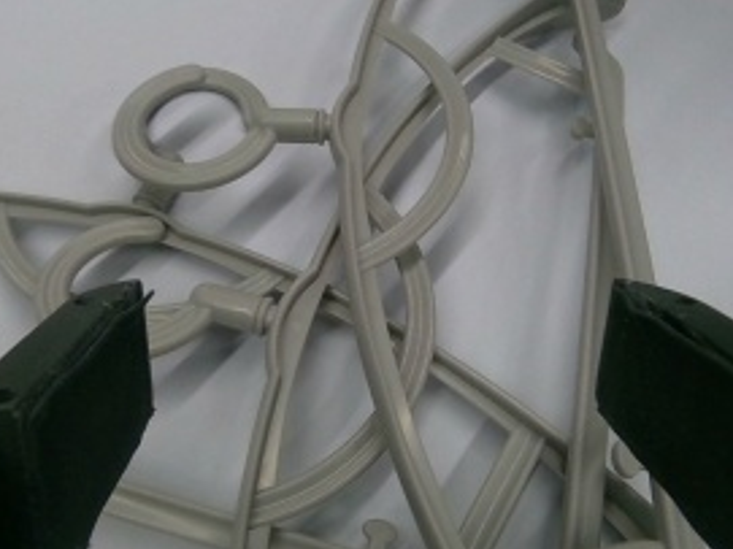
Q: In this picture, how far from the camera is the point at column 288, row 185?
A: The point at column 288, row 185 sits about 24.1 centimeters away.
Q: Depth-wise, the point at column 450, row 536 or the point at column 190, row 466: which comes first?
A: I'd say the point at column 450, row 536.
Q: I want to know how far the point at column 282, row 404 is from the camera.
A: The depth is 17.9 centimeters.
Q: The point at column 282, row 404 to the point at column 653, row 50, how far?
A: Approximately 24.2 centimeters.
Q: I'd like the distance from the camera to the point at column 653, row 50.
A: Close to 28.8 centimeters.
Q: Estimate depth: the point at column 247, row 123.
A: I'd estimate 25.1 centimeters.
